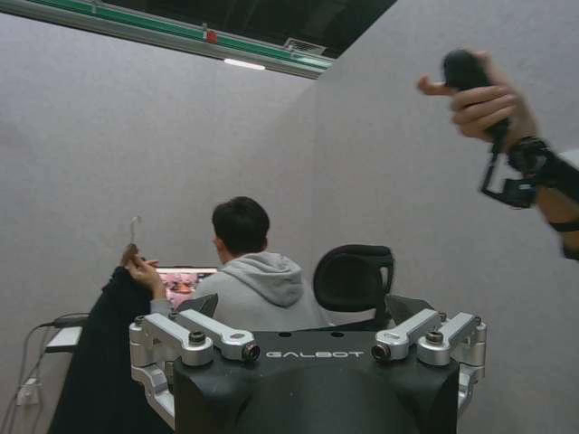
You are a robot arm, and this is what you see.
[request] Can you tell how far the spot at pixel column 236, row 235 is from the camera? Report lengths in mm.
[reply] 1138 mm.
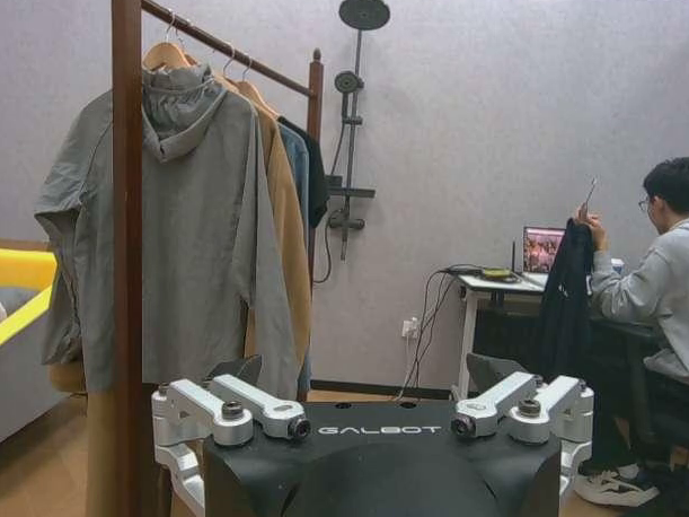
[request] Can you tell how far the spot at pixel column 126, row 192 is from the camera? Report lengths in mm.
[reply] 851 mm.
